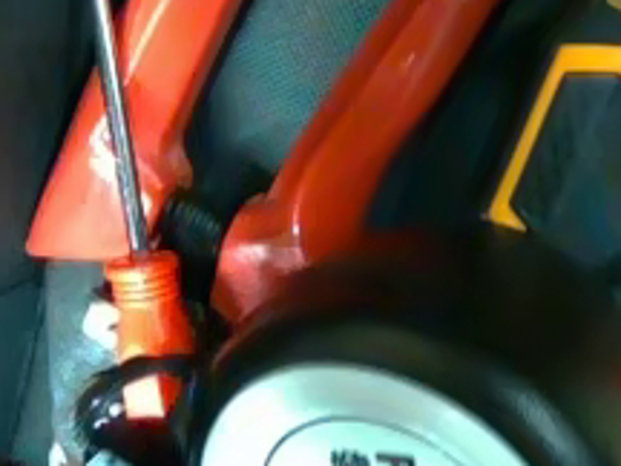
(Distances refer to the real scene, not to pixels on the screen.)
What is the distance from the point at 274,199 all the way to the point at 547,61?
4.4 centimetres

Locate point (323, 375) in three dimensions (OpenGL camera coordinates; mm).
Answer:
(2, -15, -98)

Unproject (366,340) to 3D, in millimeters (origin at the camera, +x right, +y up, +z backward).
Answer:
(6, -11, -96)

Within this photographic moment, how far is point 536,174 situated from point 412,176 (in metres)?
0.022

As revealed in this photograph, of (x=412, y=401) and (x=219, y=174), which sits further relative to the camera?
(x=219, y=174)

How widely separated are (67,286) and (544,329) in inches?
3.60

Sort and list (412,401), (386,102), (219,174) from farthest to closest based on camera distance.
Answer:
(219,174), (386,102), (412,401)

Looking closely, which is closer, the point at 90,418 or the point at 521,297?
the point at 521,297

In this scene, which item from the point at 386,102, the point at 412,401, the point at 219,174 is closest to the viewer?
the point at 412,401

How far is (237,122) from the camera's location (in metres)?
0.150

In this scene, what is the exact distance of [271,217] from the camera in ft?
0.453

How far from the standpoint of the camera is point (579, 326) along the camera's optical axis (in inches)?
3.98

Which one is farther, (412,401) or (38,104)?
(38,104)

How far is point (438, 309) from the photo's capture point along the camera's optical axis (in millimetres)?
98

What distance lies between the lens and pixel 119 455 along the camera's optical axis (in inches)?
5.55

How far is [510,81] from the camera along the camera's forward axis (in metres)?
0.135

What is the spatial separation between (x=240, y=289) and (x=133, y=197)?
21mm

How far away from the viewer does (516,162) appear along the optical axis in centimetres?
12.7

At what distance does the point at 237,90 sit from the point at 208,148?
0.011 metres

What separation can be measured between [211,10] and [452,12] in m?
0.035

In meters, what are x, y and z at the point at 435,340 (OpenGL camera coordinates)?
(0.013, -0.011, -0.094)

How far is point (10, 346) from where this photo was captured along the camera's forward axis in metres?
0.160

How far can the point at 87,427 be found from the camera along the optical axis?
14.3cm
